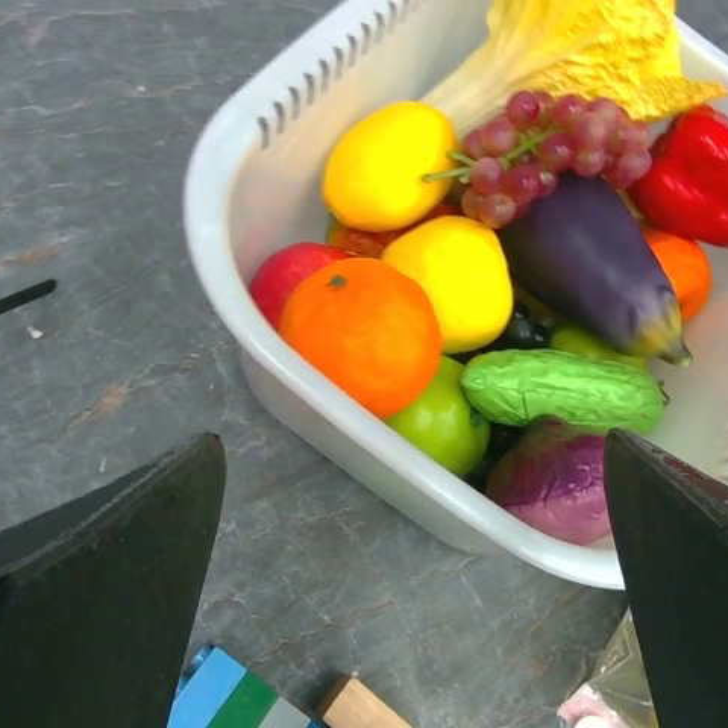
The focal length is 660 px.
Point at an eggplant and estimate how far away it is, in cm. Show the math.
Location: (581, 258)
Opposite edges: (569, 319), (649, 248)
Size in the image = √((649 - 569)² + (319 - 248)²) = 107 px
Physical size ≈ 5.7 cm
Distance = focal length · physical size / size in the image = 660 · 5.7 / 107 = 35.2 cm
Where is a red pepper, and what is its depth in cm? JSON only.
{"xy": [710, 196], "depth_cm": 38.0}
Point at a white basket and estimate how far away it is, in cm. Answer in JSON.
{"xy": [379, 49], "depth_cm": 34.0}
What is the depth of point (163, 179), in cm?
41.8
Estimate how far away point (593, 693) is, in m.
0.27
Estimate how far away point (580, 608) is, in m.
0.40
